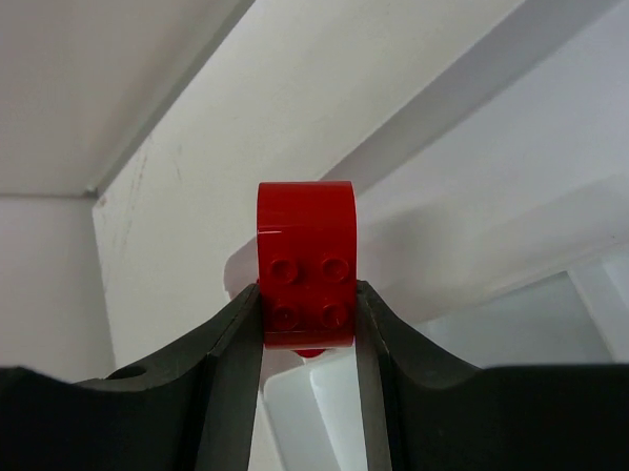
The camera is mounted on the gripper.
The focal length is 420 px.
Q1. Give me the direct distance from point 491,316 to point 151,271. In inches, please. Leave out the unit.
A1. 15.2

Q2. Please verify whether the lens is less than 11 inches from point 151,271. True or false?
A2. false

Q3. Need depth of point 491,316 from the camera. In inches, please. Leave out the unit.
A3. 6.8

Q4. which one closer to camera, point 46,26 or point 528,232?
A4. point 528,232

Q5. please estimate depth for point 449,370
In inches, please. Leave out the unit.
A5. 2.8

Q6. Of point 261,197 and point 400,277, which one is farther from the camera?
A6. point 400,277

